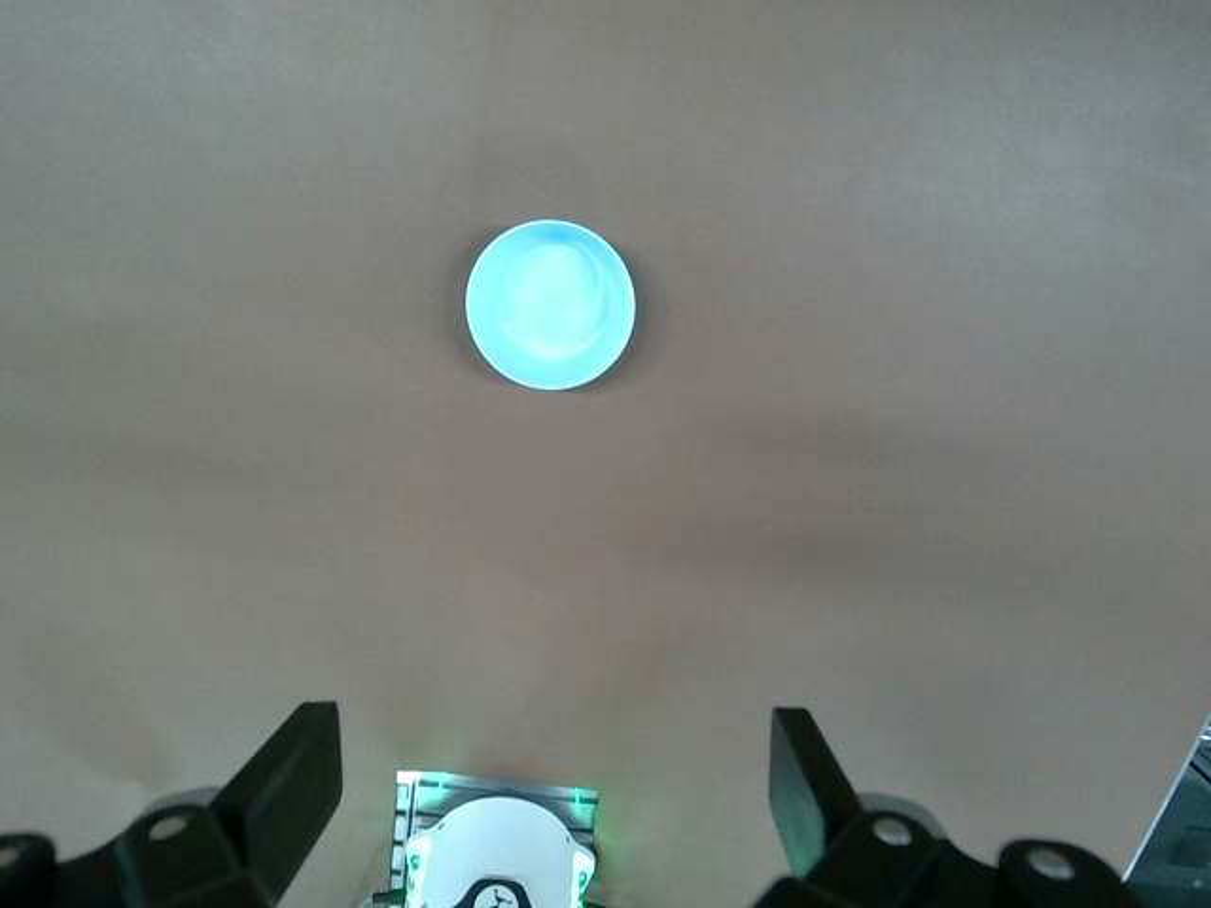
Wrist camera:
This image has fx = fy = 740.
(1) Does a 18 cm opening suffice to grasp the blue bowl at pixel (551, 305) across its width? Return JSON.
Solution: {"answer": true}
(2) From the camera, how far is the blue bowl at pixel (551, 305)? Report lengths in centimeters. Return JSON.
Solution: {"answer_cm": 56.2}
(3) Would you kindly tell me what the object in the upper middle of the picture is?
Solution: A shallow, light blue bowl or dish
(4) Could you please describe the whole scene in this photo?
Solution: The camera looks down on a plain, greyish-brown surface with a single round, light blue dish on it. Two black gripper fingers reach in from the bottom corners, and between them at the bottom edge is a white, rounded device with green lights. A small part of something dark with a light edge shows in the bottom right corner.
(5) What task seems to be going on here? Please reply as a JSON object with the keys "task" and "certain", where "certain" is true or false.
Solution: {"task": "possibly reaching towards the round object on the surface with an open gripper", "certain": false}
